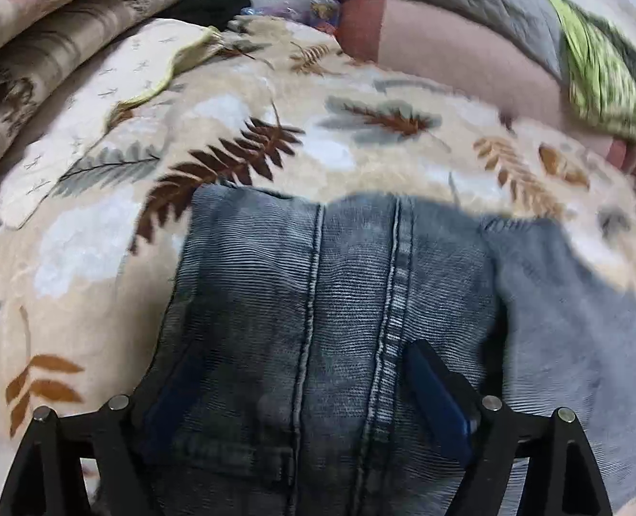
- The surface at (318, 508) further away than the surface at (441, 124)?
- No
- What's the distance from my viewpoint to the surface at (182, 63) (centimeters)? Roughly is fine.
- 34 centimetres
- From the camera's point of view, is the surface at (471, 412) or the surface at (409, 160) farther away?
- The surface at (409, 160)
